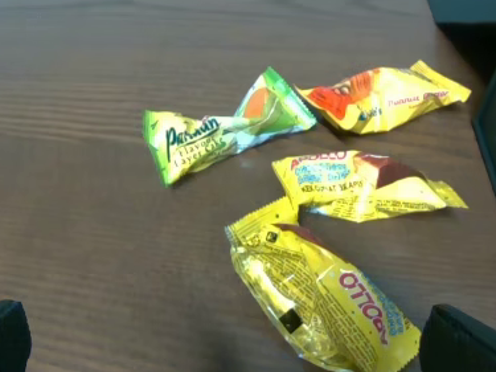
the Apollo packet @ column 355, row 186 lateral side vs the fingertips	Right
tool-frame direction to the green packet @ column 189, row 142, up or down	Down
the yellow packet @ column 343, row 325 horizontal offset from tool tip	Right by 58 millimeters
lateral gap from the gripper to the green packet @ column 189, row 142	Left by 21 millimeters
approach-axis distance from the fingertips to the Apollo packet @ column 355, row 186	164 millimeters
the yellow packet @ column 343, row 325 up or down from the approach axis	Down
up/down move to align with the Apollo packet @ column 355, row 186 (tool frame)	Down by 51 millimeters
